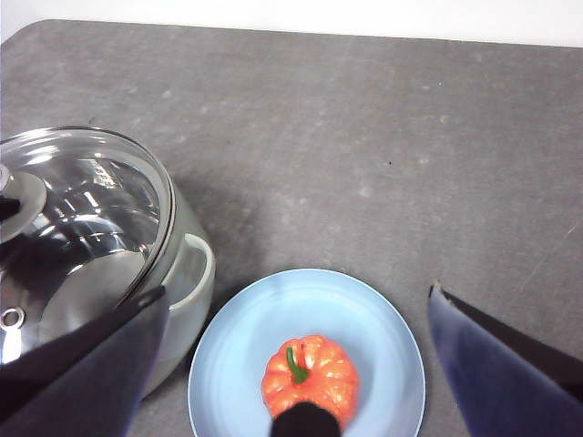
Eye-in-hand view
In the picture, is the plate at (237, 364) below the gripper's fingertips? yes
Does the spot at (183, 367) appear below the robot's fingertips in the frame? yes
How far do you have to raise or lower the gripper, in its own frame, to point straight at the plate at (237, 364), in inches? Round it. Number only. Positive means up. -8
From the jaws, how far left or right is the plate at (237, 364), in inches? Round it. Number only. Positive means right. -2
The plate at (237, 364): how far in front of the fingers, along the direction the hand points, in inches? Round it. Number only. 8
